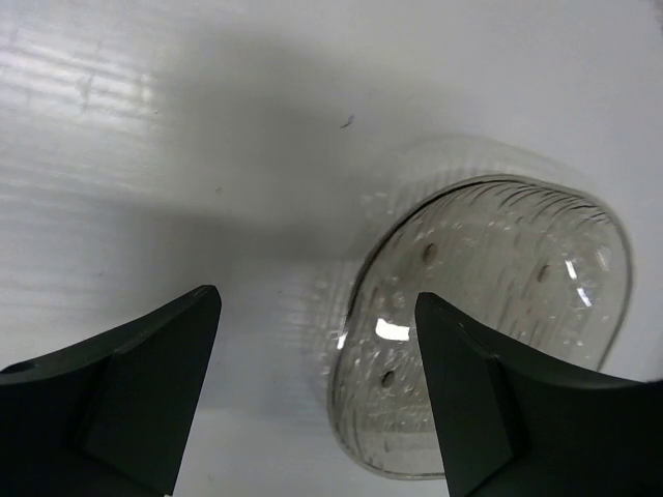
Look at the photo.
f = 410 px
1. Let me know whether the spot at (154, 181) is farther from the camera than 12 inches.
No
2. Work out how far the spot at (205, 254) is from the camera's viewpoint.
Around 5.7 inches
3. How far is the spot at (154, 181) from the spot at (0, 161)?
Around 1.7 inches
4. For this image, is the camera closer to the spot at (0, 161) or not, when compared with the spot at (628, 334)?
Yes
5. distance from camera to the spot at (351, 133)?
Around 5.8 inches
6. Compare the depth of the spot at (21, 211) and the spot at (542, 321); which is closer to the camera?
The spot at (21, 211)
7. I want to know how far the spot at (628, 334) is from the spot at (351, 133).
Around 8.0 inches
